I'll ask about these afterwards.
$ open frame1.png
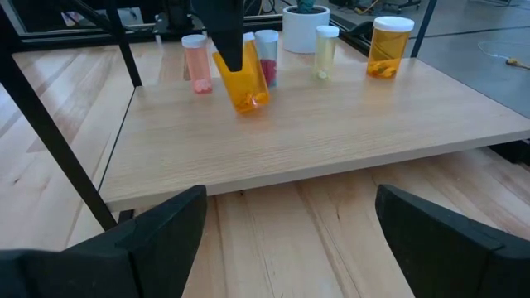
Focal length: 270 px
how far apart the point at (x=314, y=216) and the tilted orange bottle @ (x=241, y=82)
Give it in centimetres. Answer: 14.8
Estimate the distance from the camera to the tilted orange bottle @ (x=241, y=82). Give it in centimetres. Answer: 27.0
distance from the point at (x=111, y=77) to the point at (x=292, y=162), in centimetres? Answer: 41.9
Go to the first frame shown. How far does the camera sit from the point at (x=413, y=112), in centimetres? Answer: 30.8
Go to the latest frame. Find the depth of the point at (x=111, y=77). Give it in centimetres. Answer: 48.7
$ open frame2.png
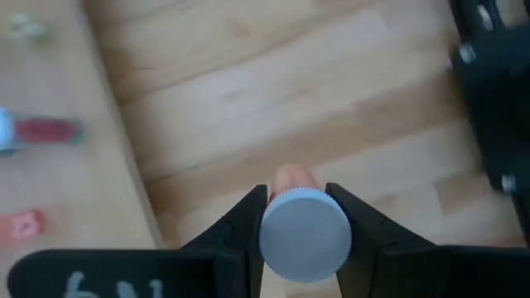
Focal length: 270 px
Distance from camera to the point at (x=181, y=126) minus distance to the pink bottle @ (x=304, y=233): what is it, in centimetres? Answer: 18.0
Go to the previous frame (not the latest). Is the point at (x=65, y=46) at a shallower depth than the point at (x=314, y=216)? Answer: no
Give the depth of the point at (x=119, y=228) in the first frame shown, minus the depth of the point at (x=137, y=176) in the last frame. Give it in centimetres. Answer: -15.4
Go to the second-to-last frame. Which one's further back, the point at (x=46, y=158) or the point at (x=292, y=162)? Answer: point at (x=46, y=158)
